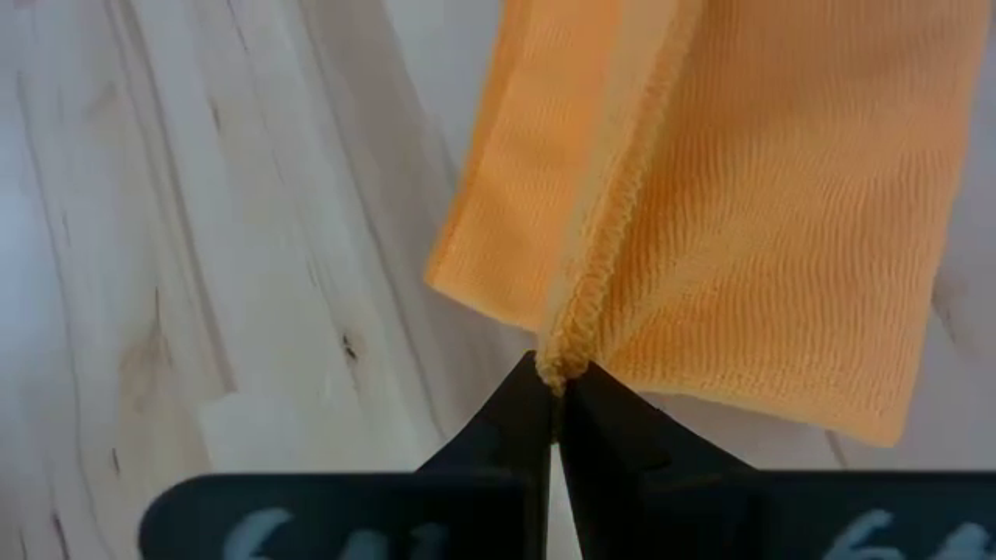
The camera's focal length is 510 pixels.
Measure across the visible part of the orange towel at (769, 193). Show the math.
True span: about 14.3 cm
Endpoints: (474, 141), (944, 224)
Span in the image = sqrt((944 - 474)^2 + (224 - 141)^2) = 477 px
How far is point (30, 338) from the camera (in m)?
0.220
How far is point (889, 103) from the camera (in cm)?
14.6
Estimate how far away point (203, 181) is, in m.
0.207
